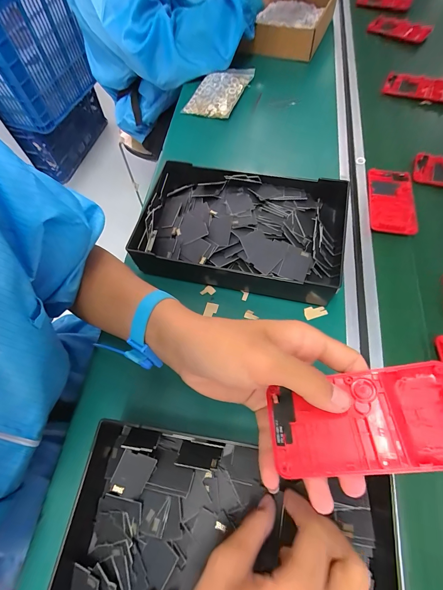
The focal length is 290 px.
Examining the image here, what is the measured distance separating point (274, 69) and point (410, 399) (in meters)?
0.665

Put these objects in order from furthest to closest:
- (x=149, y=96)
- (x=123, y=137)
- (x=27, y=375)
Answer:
1. (x=123, y=137)
2. (x=149, y=96)
3. (x=27, y=375)

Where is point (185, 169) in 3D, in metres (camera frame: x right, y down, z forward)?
(-0.053, -0.181, 0.414)

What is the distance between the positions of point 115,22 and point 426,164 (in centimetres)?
60.4

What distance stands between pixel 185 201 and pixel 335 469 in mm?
347

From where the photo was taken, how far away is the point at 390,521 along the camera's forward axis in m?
0.245

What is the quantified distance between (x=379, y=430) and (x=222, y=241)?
24.6 cm

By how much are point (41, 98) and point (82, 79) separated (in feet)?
0.696

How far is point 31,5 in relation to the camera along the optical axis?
100.5cm

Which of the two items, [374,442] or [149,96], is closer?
[374,442]

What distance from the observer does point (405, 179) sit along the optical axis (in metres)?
0.438

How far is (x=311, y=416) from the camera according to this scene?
0.656ft

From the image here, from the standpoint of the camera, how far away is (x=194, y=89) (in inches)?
22.81

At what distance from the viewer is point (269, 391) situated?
215 mm

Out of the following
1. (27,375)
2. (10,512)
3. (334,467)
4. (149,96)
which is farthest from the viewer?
(149,96)

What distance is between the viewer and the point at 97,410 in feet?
1.082

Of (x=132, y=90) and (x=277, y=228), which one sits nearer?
(x=277, y=228)

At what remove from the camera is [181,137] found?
546mm

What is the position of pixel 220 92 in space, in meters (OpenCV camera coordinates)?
(-0.001, -0.389, 0.549)

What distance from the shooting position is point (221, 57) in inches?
22.39

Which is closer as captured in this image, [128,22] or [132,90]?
[128,22]

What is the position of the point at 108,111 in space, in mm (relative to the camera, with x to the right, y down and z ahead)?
(-658, -1069, 1662)

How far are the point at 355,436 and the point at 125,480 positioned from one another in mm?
202
